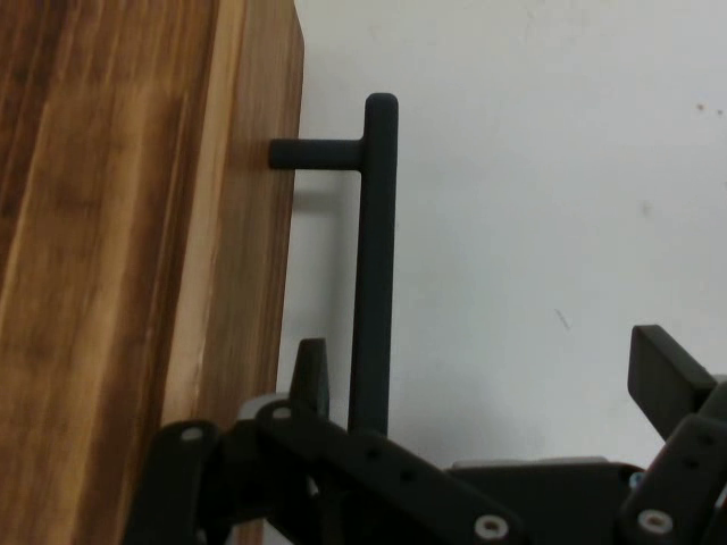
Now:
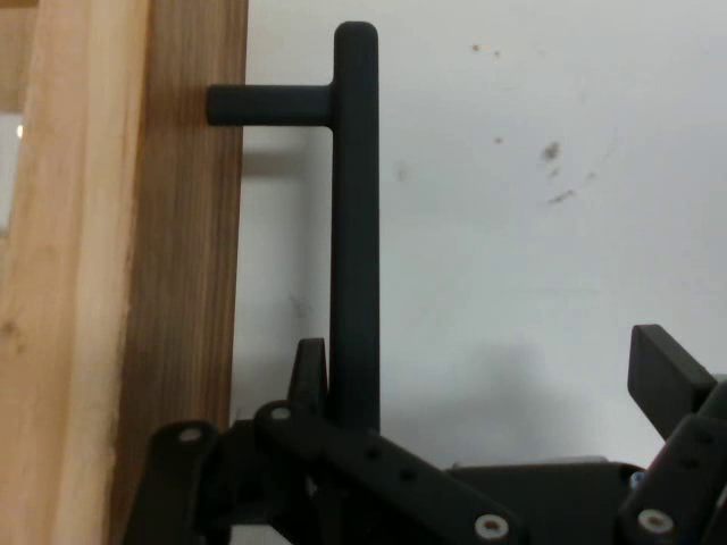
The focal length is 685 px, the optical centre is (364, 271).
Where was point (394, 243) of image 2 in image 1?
[650, 280]
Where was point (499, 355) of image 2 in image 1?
out of view
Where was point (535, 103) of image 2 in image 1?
out of view
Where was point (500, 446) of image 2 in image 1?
out of view
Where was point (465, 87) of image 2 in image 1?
[700, 151]
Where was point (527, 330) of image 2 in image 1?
out of view
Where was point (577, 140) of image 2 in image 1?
out of view
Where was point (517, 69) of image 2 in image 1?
out of view
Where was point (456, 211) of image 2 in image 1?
[702, 254]
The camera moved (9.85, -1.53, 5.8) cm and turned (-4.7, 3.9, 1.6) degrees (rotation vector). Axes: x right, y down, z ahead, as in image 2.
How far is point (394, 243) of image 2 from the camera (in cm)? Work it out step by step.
Match in image 1: (650, 280)
Lens distortion: small
Corrected for the turn = (650, 280) rotated by (4.7, -3.9, -1.6) degrees = (597, 217)
Shift in x = 597 - 394 = 203 px
Pixels from centre = 597 - 364 = 233 px
Depth = (focal length * move right - pixels from centre * move ahead) / shift = (685 * 9.85 - 233 * 5.8) / 203 = (6747.25 - 1351.4) / 203 = 5395.85 / 203 = 26.6 cm
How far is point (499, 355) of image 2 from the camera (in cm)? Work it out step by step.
Match in image 1: out of view, so can't triangulate
Depth by eye ~ 25.8 cm
